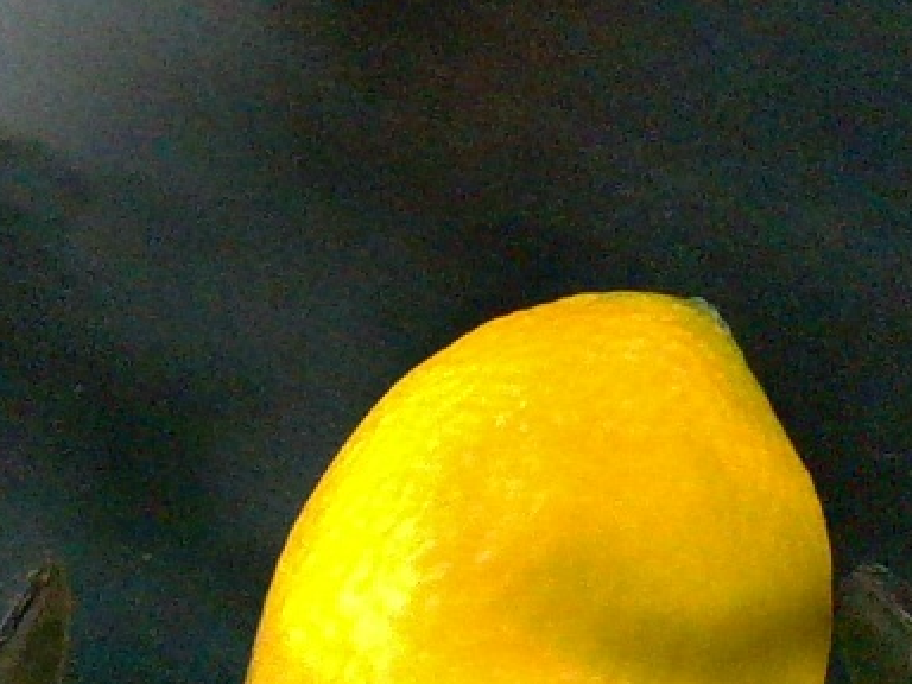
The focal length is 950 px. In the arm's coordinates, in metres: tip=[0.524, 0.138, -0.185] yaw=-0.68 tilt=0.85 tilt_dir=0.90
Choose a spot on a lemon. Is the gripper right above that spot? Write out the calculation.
Lemon: at (533, 628)
Spot straight below the gripper: (442, 602)
Error right in the picture: about 0.006 m
Error up in the picture: about -0.004 m
Picture right, in the arm's axes = (cos(yaw), sin(yaw)) = (cos(-0.68), sin(-0.68)) = (0.778, -0.629)
Picture up, in the arm's axes = (-sin(yaw), cos(yaw)) = (0.629, 0.778)
Move = error right * picture right + error up * picture up = 0.006 * (0.778, -0.629) + (-0.004) * (0.629, 0.778) = (0.002, -0.007) m
New position = tip + move = (0.524, 0.138) + (0.002, -0.007) = (0.526, 0.131) m
Length of the move = sqrt(0.002^2 + (-0.007)^2) = 0.007 m
Lined up (within 0.02 m)? 0.007 < 0.02, so yes
